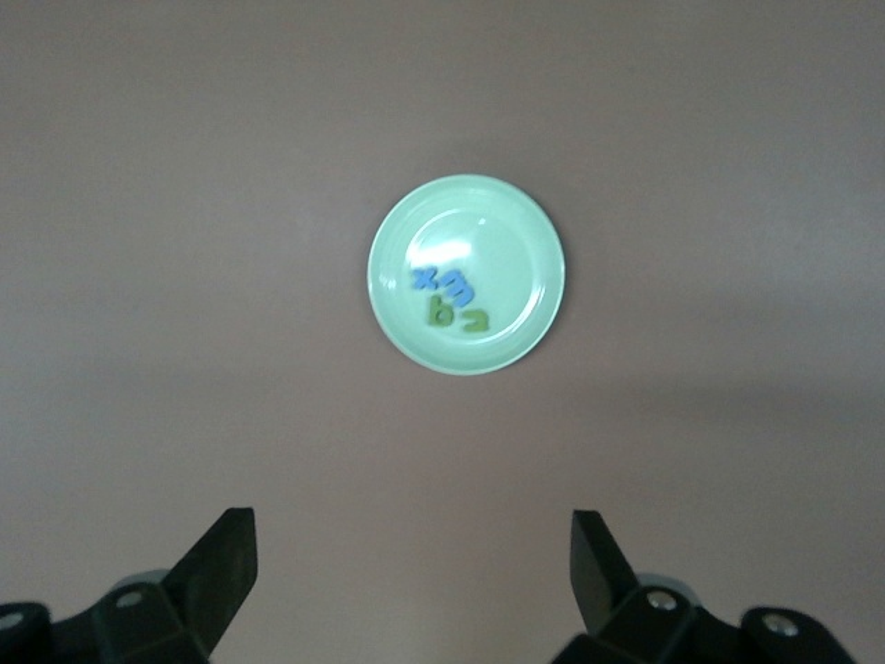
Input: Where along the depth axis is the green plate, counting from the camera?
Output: Its depth is about 560mm.
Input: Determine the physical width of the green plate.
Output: The green plate: about 198mm.
